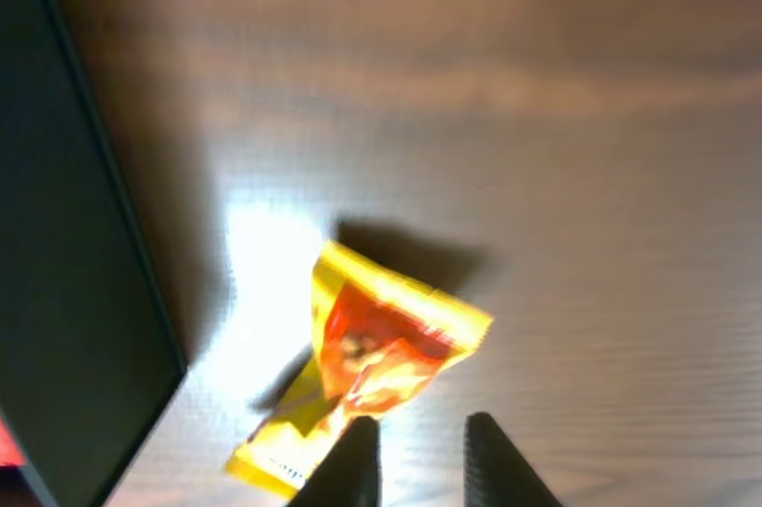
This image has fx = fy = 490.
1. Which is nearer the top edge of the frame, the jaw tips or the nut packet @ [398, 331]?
the nut packet @ [398, 331]
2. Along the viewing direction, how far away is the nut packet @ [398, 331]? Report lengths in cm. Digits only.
18
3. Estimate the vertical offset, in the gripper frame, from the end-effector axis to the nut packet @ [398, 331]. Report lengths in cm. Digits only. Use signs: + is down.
2
